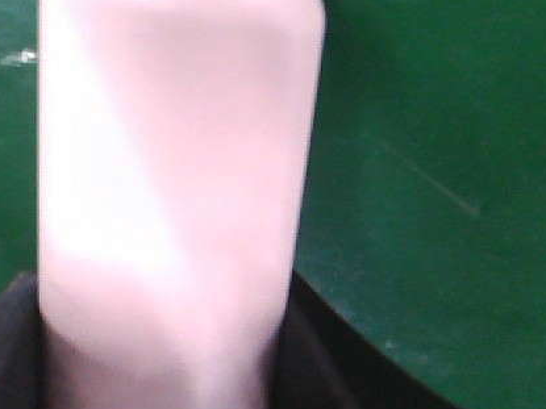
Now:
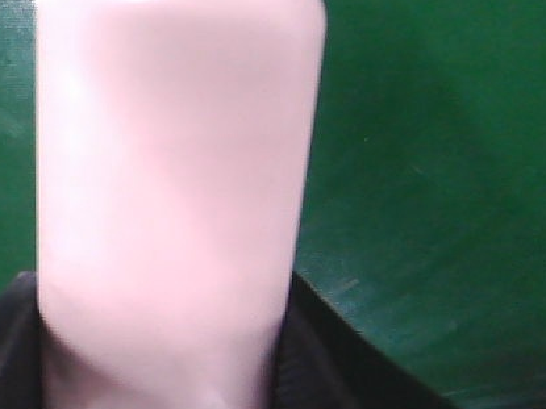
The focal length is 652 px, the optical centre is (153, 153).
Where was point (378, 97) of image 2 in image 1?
[521, 353]
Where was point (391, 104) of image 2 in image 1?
[537, 363]
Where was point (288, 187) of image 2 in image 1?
moved
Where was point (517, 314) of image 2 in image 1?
out of view
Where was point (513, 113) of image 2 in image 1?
out of view
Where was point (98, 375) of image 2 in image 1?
on the gripper
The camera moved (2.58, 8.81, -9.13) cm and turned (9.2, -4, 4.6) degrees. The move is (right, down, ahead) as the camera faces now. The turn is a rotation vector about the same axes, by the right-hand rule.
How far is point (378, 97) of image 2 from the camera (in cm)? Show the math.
Same point in image 1: (521, 353)
Lens distortion: small
Corrected for the turn = (521, 353) rotated by (-9.2, 4, -4.6) degrees = (631, 451)
Shift in y = 451 − 97 = 354 px
Pixels from centre = 451 − 153 = 298 px
Depth = (focal length × move down − pixels from centre × move ahead) / shift = (652 × 8.81 − 298 × (-9.13)) / 354 = (5744.12 − (-2720.74)) / 354 = 8464.86 / 354 = 23.9 cm
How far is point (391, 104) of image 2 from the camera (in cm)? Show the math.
Same point in image 1: (537, 363)
Lens distortion: small
Corrected for the turn = (537, 363) rotated by (-9.2, 4, -4.6) degrees = (652, 461)
Shift in y = 461 − 104 = 357 px
Pixels from centre = 461 − 153 = 308 px
Depth = (focal length × move down − pixels from centre × move ahead) / shift = (652 × 8.81 − 308 × (-9.13)) / 357 = (5744.12 − (-2812.04)) / 357 = 8556.16 / 357 = 24.0 cm
